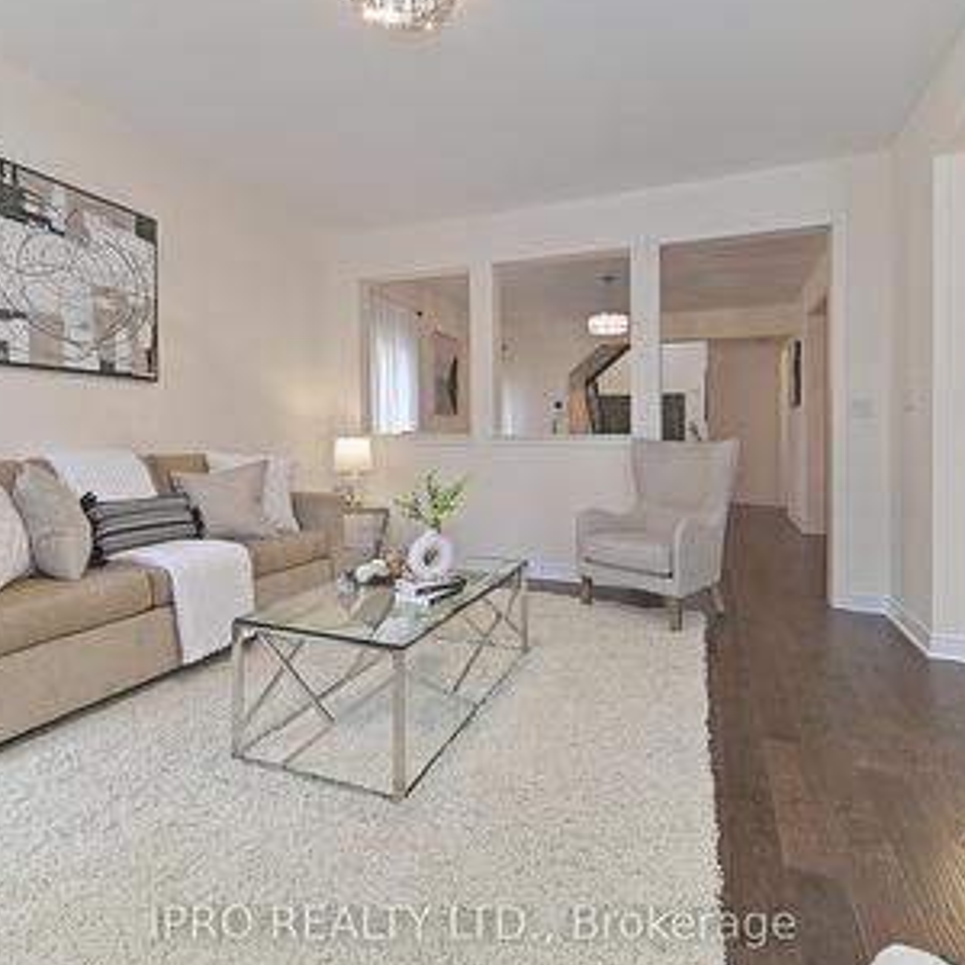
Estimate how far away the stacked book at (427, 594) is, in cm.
227.1
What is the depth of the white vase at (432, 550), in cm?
245.5
